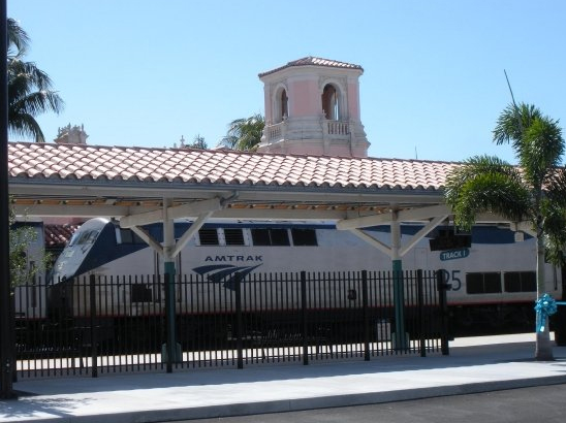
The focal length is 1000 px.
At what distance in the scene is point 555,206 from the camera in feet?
66.1

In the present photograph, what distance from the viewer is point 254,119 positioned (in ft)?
182

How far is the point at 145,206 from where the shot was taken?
70.1 feet

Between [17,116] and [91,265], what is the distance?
12541 millimetres

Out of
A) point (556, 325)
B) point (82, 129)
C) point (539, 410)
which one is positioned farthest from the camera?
point (82, 129)

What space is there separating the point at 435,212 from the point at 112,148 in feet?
23.6

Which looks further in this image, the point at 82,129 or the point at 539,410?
the point at 82,129

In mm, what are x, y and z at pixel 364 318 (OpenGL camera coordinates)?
(1654, -2181, -20478)

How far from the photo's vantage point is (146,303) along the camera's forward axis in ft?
83.6

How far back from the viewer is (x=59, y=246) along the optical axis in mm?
29818

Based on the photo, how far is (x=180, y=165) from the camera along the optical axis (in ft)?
64.8

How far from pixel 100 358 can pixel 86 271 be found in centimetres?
399

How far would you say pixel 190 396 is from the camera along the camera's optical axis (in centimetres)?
1454

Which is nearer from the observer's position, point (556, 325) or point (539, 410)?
point (539, 410)

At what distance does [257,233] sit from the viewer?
27.7 metres

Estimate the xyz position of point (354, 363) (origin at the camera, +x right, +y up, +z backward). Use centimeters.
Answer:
(146, -310, -2042)

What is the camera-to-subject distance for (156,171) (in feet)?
61.7

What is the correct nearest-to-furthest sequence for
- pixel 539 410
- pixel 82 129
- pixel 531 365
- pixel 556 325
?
1. pixel 539 410
2. pixel 531 365
3. pixel 556 325
4. pixel 82 129

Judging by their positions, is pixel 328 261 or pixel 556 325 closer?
pixel 556 325

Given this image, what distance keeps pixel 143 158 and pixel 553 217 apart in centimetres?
825

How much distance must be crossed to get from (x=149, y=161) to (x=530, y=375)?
8276 mm

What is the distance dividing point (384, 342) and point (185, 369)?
20.6 ft

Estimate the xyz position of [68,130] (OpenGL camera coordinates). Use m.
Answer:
(-10.13, 3.83, -47.39)
